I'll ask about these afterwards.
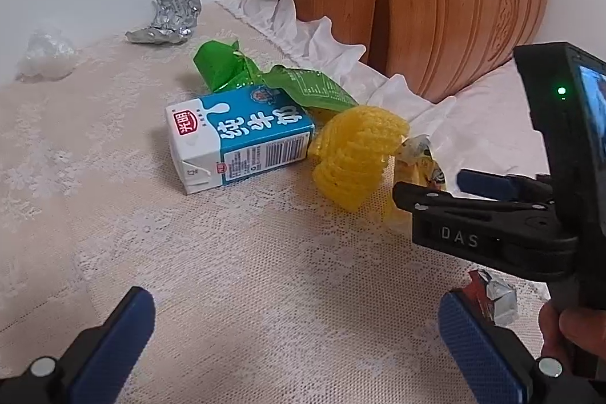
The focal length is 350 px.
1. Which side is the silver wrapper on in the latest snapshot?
Left
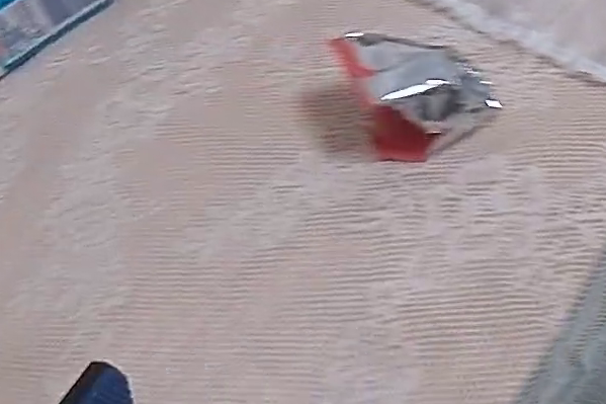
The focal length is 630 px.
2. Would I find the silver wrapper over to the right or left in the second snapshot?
Right
